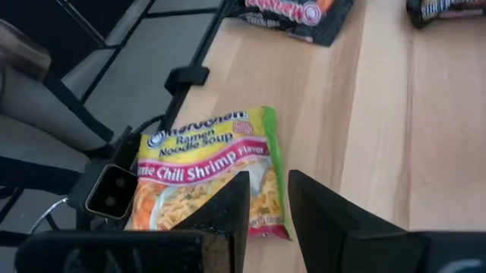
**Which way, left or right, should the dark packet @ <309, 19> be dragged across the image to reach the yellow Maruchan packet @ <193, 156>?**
left

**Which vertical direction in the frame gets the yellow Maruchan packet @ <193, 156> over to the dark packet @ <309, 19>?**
up

